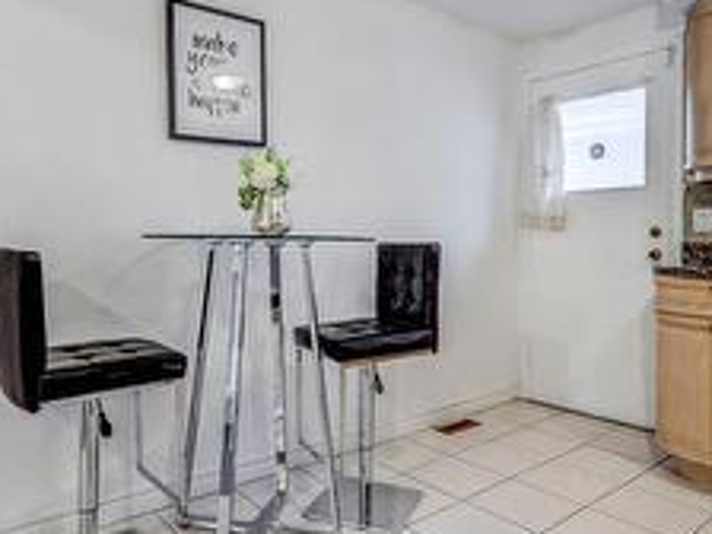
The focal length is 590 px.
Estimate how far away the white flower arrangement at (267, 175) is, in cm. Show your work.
Endpoints: (254, 151), (254, 209)
Actual size ≈ 20.7 cm
Apparent size = 209 − 151 = 58 px
Distance = focal length × actual size / apparent size = 590 × 20.7 / 58 = 210.6 cm
